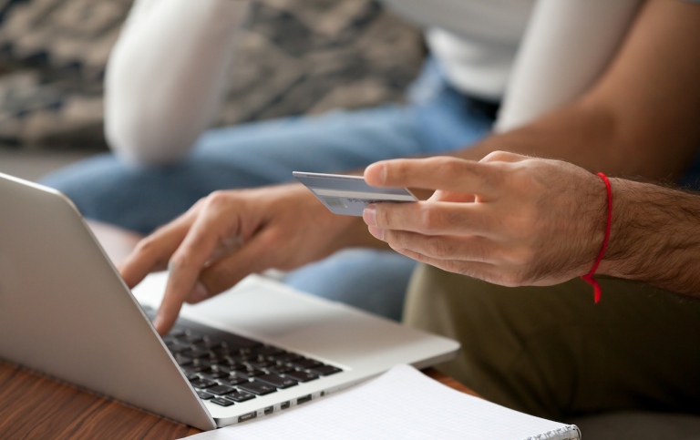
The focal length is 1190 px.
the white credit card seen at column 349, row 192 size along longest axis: 8.3 centimeters
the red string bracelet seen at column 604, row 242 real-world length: 8.8 centimeters
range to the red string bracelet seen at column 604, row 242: 81.5 centimeters
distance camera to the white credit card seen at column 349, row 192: 76.7 centimeters
